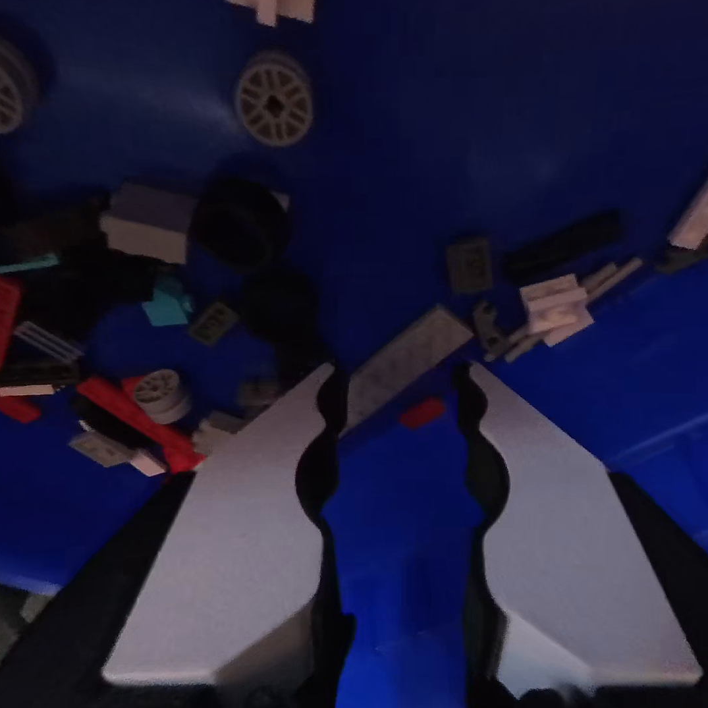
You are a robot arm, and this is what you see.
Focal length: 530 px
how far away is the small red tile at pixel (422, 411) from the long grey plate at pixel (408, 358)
2.5 centimetres
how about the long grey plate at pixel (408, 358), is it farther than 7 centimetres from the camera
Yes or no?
yes
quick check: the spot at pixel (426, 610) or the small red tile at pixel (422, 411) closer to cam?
the spot at pixel (426, 610)
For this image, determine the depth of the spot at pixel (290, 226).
14.2 centimetres
